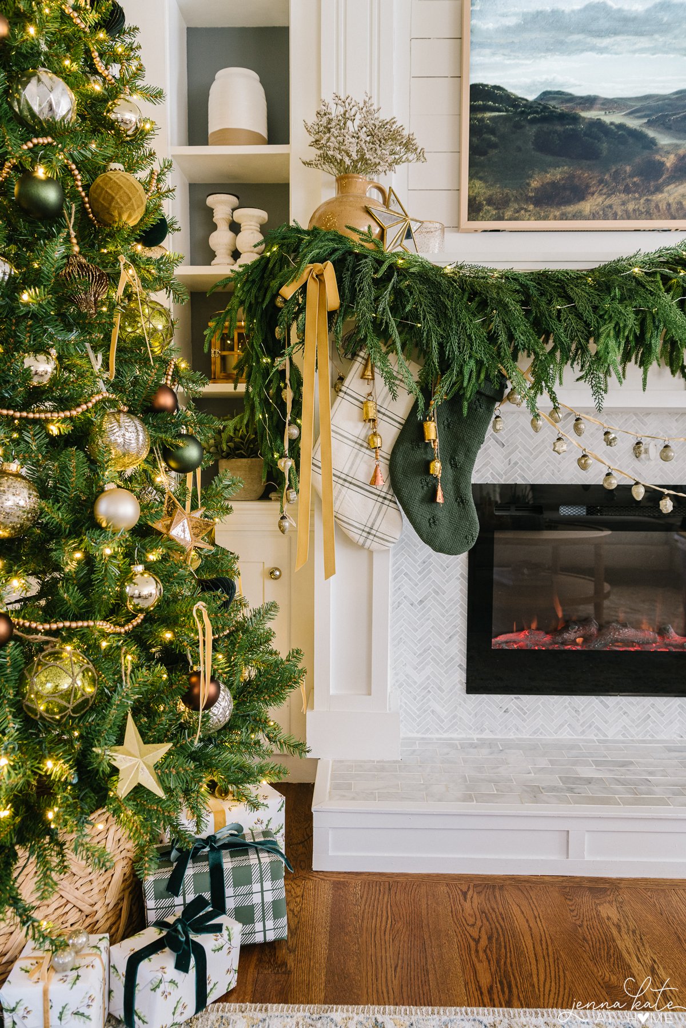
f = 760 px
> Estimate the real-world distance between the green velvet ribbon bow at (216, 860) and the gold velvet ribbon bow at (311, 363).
Around 1.16m, point to point.
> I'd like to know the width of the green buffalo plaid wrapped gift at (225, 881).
Around 0.30m, I'd say.
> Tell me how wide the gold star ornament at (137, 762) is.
That'd be about 0.13m.
